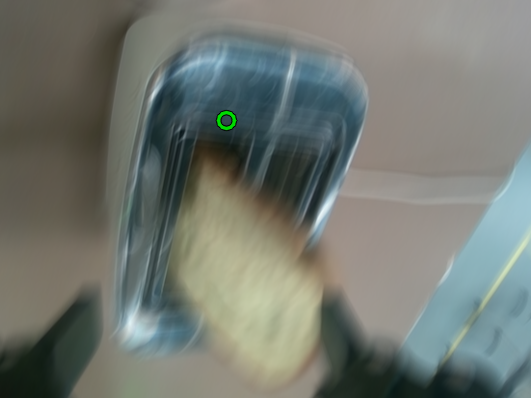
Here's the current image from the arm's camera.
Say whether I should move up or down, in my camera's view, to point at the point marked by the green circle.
Up.

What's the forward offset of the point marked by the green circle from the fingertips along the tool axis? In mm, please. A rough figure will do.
About 63 millimeters.

